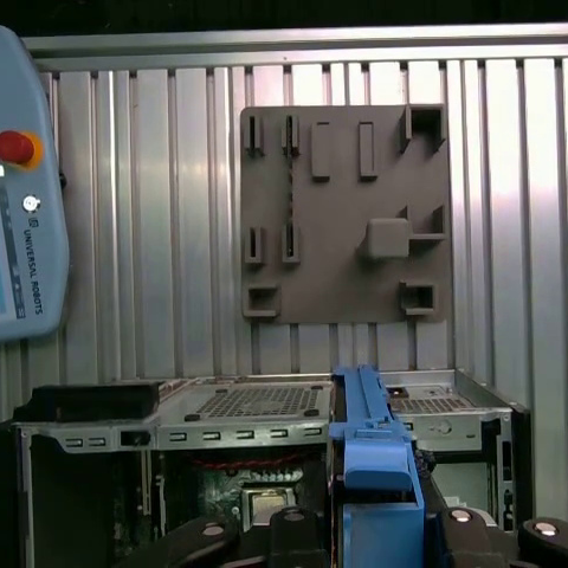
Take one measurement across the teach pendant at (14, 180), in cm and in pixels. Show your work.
Real size ≈ 28.6 cm
Edges: (14, 34), (14, 339)
Apparent size = 339 − 34 = 305 px
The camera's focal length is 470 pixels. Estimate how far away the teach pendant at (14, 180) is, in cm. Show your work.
Depth = focal length × real size ÷ apparent size = 470 × 28.6 ÷ 305 = 44.1 cm
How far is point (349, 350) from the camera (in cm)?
47.2
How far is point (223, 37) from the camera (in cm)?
47.3
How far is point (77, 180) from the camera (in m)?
0.474
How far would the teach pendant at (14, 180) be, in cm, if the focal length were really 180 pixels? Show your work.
Depth = focal length × real size ÷ apparent size = 180 × 28.6 ÷ 305 = 16.9 cm
